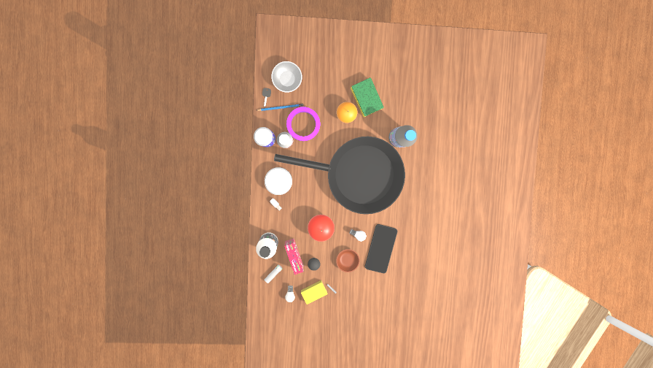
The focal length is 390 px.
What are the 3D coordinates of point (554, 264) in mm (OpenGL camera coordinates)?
(1204, -426, -2074)

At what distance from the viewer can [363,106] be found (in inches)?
47.37

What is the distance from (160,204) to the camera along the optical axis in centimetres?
192.1

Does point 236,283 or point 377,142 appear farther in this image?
point 236,283

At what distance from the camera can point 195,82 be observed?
188.9 centimetres

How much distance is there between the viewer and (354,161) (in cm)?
124.2

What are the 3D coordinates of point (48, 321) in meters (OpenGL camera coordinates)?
(-1.367, -0.675, -1.929)

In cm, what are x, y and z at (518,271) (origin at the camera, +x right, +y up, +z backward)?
(64.0, -29.0, -130.8)

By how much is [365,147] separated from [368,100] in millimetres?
147

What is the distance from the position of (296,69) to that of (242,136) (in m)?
0.804

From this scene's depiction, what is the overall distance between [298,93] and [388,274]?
648 mm

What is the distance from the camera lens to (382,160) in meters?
1.247

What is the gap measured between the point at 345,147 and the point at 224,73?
97.4cm

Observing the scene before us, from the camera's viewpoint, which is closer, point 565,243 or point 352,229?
point 352,229

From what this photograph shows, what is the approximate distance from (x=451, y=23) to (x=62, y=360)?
255.1cm

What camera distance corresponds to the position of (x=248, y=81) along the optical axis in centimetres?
190.4

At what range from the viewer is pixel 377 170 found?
1249 mm

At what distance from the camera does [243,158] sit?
1.930 meters

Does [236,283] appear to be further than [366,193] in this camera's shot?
Yes

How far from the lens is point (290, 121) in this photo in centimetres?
120.0

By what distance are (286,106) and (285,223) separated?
368 millimetres
